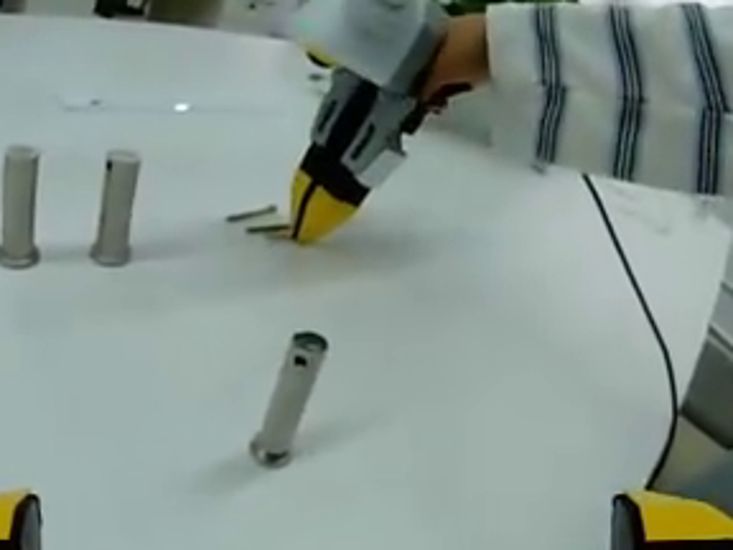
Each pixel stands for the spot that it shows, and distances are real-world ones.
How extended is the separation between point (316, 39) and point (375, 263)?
0.579 feet

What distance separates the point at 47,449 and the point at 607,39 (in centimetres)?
36.6

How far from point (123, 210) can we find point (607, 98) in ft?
0.957

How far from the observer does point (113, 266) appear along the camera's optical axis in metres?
0.288

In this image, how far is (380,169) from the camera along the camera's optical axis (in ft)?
1.134

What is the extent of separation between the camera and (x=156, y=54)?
0.766m

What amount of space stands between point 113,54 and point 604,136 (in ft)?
2.311

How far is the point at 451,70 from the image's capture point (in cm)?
31.7

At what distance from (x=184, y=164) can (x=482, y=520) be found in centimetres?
36.5

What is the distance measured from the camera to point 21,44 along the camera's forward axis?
623 mm

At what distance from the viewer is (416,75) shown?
310mm

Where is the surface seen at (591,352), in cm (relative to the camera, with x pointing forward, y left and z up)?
(40.7, -18.2, -6.2)

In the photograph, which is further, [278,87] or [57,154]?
[278,87]

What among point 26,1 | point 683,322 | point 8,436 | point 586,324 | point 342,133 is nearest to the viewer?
point 8,436

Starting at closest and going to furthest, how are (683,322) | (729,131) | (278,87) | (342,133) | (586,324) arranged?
(729,131)
(342,133)
(586,324)
(683,322)
(278,87)

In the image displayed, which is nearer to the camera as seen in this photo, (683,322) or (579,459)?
(579,459)

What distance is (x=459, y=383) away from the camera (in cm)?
31.3

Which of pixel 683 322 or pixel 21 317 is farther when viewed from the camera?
pixel 683 322

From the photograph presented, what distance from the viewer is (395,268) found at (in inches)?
16.10

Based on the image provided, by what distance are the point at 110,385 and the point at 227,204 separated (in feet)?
0.702

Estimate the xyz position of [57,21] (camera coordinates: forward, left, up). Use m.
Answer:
(0.817, 0.575, 0.483)

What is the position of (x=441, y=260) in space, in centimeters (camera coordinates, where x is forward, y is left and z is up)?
(44.9, -6.3, 1.2)

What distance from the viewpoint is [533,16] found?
0.302 meters
